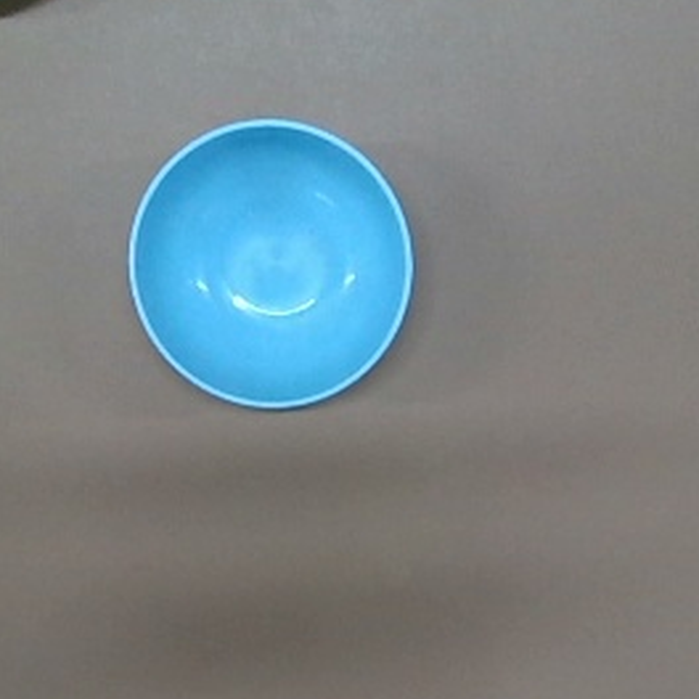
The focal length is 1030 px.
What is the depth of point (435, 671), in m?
0.601
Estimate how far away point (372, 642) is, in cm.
59.6
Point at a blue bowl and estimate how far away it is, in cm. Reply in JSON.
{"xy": [268, 242], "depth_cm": 52.5}
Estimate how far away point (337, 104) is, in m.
0.519
